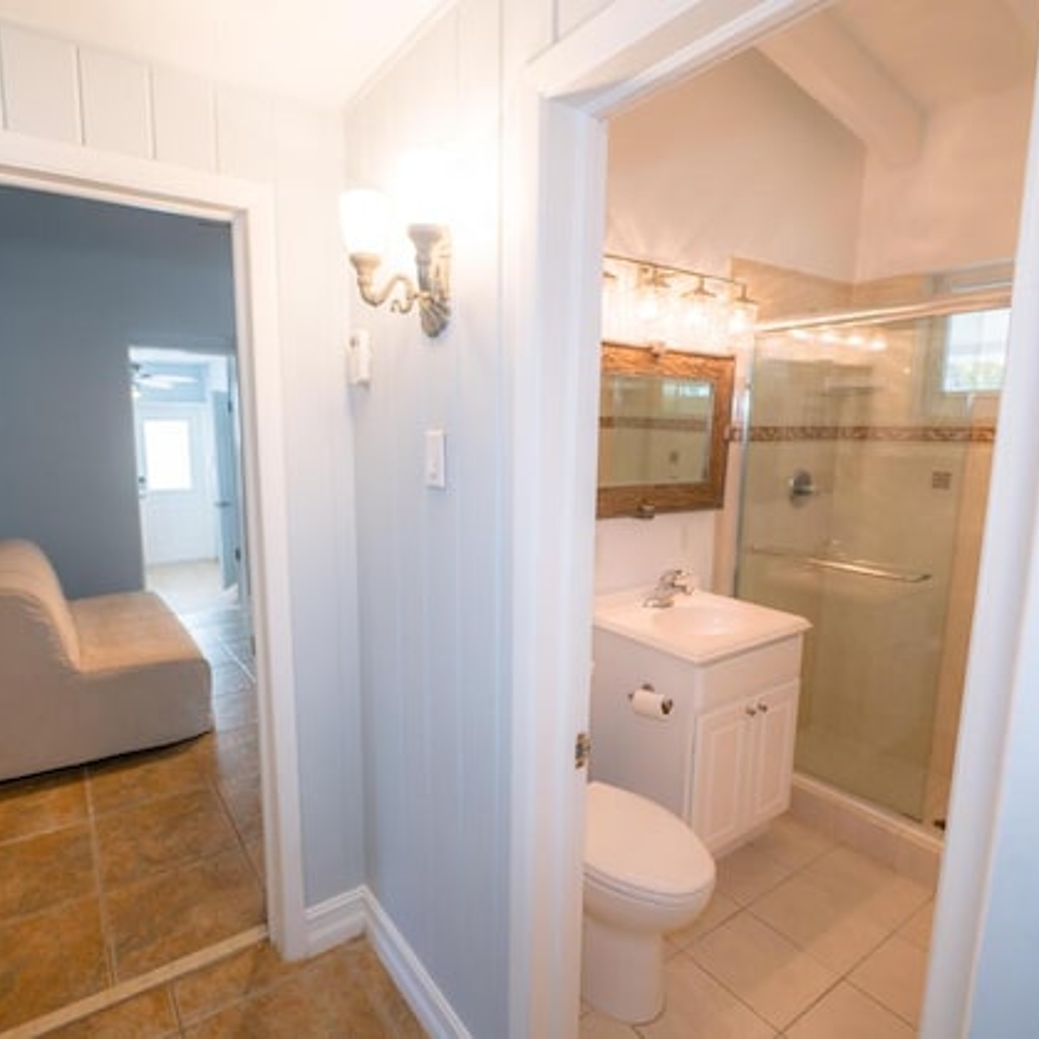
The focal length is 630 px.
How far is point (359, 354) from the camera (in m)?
1.57
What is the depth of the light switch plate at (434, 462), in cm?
134.5
